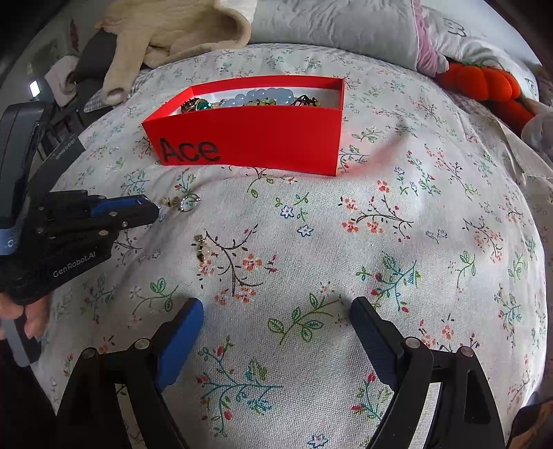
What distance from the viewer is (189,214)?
148 millimetres

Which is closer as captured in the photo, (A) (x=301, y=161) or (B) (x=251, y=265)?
(B) (x=251, y=265)

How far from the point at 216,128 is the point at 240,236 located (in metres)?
0.088

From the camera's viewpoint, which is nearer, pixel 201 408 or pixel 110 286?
pixel 201 408

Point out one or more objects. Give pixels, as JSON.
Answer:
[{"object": "silver ring", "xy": [188, 203]}]

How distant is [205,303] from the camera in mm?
111

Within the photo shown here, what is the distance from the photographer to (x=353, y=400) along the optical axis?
81 mm

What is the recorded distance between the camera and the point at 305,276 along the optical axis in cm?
12.1

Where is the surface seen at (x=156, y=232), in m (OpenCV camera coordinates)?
(-0.096, -0.009, 0.149)

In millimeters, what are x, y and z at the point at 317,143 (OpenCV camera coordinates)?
(28, -70, 136)

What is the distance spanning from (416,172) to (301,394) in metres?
0.194

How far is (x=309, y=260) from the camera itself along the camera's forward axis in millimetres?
126

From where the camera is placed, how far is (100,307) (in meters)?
0.112

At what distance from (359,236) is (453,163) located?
18.1 cm

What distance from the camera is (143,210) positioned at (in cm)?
14.8

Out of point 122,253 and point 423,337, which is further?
point 122,253

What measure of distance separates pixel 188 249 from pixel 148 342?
74mm

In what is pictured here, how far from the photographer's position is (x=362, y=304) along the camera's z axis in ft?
0.316
